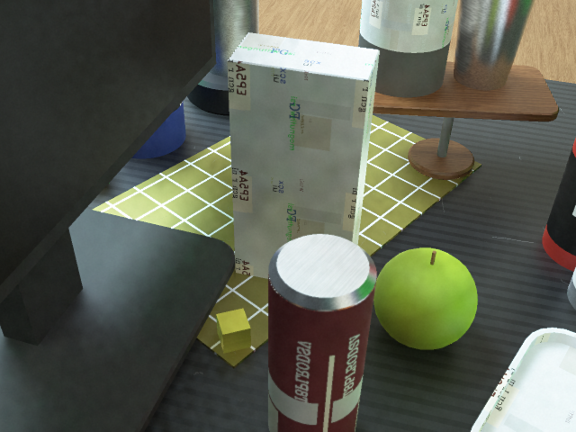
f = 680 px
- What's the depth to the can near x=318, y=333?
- 32.3 cm.
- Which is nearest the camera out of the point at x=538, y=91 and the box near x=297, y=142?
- The box near x=297, y=142.
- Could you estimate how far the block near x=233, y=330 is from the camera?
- 44.6 cm.
